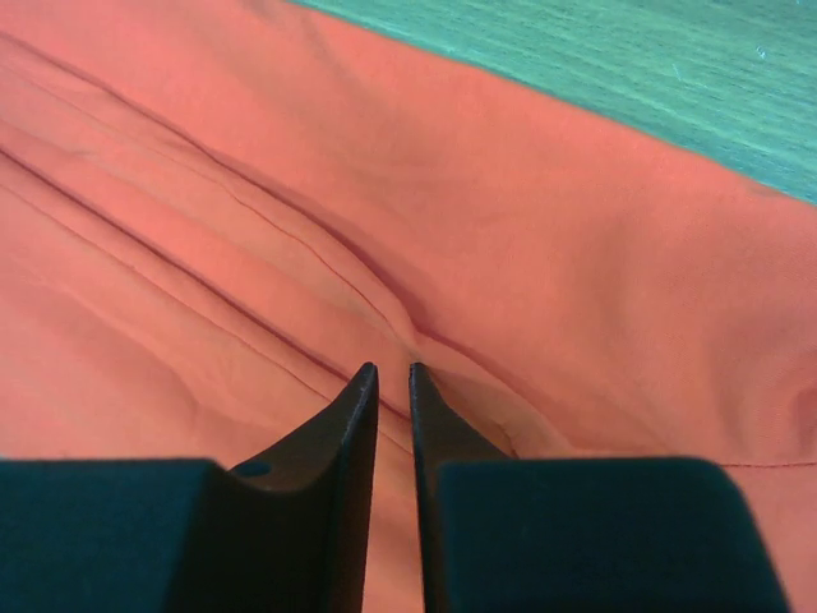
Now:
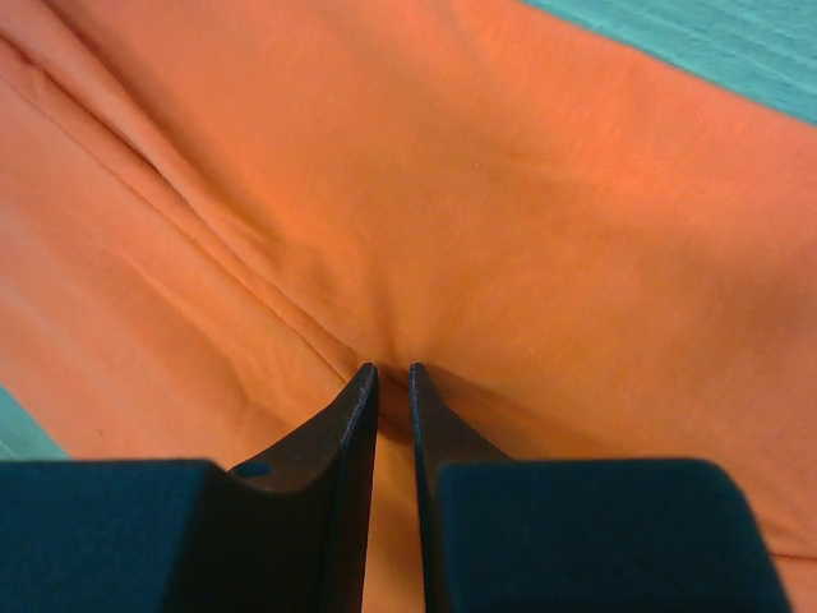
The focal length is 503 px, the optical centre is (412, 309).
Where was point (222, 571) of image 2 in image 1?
on the gripper
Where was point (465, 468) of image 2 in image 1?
on the gripper
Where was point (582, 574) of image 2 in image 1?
on the gripper
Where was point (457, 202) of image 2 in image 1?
[353, 210]
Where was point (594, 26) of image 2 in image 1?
[447, 50]
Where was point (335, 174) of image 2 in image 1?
[246, 197]
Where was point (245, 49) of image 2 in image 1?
[155, 93]
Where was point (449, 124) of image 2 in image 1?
[338, 144]
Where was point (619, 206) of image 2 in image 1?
[485, 199]
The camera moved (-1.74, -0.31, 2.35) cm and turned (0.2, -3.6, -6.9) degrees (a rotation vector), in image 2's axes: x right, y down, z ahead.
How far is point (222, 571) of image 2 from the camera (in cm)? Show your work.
In image 1: it moves with the camera, so can't triangulate
Depth by eye ≈ 4.2 cm
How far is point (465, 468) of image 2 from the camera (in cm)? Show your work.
In image 1: it moves with the camera, so can't triangulate
Depth by eye ≈ 3.4 cm
